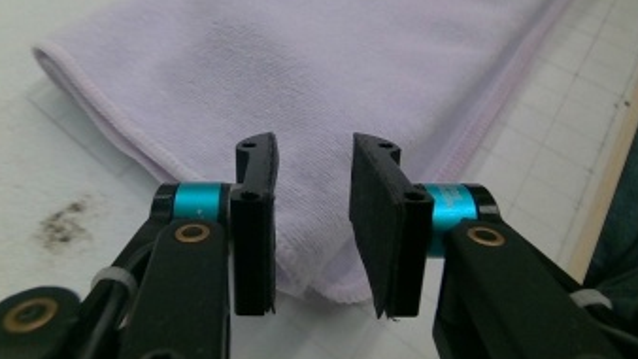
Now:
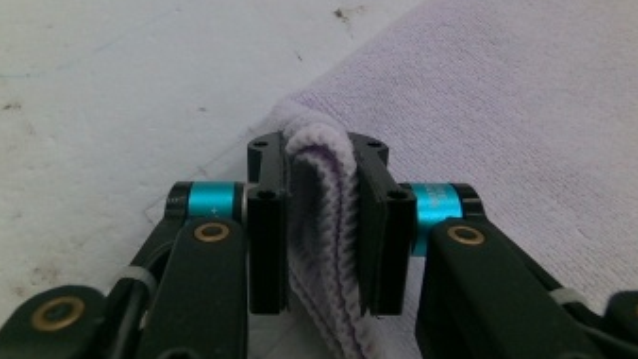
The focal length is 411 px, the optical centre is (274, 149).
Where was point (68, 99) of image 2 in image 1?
out of view
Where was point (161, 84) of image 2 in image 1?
[38, 39]
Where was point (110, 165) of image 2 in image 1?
[8, 79]
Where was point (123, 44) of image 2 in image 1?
[16, 23]
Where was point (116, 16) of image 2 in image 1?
[11, 10]
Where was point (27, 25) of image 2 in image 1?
out of view
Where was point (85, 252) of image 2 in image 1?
out of view
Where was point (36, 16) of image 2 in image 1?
out of view
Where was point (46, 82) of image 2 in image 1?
out of view
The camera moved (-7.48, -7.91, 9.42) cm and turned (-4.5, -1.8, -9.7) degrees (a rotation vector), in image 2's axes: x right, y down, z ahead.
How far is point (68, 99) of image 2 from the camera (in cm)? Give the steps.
Same point in image 1: out of view, so can't triangulate
Depth ≈ 12.5 cm
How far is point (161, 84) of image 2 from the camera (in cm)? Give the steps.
Same point in image 1: (38, 39)
Lens distortion: small
Corrected for the turn = (38, 39) rotated by (4.5, 1.8, 9.7) degrees = (73, -32)
Parallax in y = -32 - 84 = -116 px
Pixels from centre = -32 - 149 = -181 px
Depth = (focal length * move down - pixels from centre * move ahead) / parallax = (411 * (-7.91) - (-181) * 9.42) / (-116) = (-3251.01 - (-1705.02)) / (-116) = -1545.99 / (-116) = 13.3 cm
